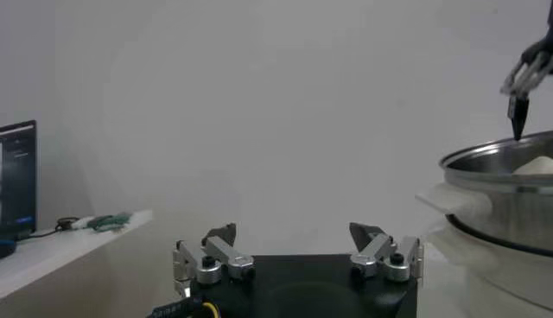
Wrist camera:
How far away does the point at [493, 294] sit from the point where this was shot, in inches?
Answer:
12.3 in
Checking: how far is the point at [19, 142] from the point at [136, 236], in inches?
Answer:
13.7 in
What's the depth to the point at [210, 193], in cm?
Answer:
70.6 cm
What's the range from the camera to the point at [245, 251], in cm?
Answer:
71.3 cm
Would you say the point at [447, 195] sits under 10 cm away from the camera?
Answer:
no
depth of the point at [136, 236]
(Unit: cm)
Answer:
74.4 cm
